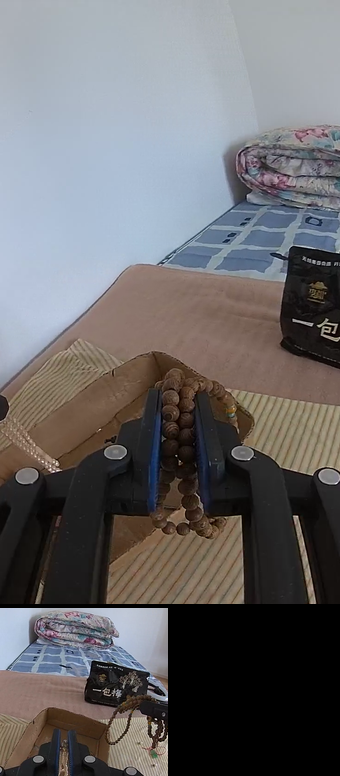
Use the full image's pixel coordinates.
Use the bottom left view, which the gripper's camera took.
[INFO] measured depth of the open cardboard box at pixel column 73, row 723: 33.7 cm
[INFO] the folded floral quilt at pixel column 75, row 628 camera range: 105.9 cm
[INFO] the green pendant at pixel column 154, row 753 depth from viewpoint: 33.7 cm
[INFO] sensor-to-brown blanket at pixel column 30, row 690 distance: 47.4 cm
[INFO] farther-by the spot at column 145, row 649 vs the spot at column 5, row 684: 127.6 cm
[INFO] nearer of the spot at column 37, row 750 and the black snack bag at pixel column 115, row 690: the spot at column 37, row 750
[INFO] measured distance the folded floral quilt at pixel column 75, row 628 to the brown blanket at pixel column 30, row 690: 80.4 cm
